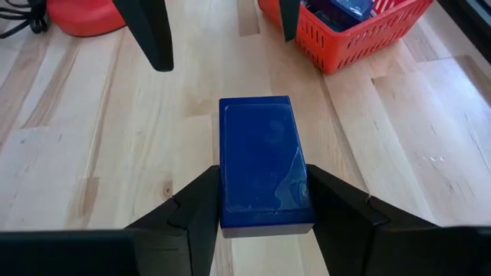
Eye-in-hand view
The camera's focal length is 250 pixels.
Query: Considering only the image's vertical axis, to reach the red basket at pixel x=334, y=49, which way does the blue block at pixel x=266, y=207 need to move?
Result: up
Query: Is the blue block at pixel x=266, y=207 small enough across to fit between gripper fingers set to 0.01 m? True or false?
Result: false
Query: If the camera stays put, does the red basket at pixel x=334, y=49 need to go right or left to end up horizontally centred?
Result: left
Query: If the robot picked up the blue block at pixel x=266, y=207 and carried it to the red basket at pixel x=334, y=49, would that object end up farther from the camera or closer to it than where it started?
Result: farther
